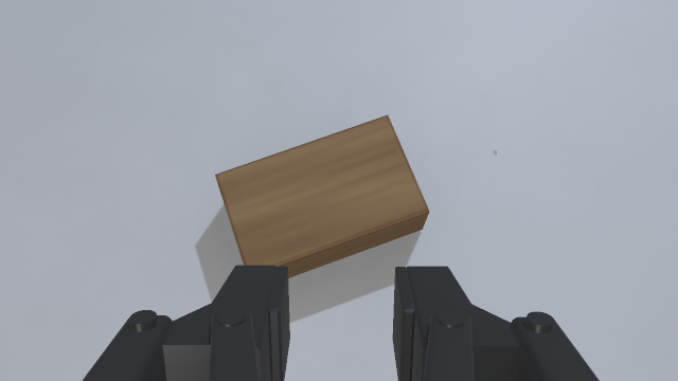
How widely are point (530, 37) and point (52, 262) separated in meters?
0.18

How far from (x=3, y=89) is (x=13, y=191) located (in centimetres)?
4.0

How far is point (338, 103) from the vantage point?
0.708ft

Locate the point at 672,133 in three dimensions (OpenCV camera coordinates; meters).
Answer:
(0.114, -0.019, 0.209)

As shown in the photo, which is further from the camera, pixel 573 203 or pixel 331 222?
pixel 573 203

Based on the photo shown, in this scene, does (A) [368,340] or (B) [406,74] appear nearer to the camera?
(A) [368,340]

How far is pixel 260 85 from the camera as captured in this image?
0.718 feet

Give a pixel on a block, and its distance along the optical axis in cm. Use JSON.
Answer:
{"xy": [323, 199], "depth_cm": 18.1}

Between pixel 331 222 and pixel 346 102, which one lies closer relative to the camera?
pixel 331 222

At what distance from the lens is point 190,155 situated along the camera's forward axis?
0.21 m

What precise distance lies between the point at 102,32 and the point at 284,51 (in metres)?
0.07

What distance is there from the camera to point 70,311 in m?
0.20

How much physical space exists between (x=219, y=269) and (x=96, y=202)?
4.9 cm

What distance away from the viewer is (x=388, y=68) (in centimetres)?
22.0

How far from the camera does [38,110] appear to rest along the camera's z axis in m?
0.22

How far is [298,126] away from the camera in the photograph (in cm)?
21.3

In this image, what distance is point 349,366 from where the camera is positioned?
187 mm

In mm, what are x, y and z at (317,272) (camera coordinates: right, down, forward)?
(-7, 26, 197)
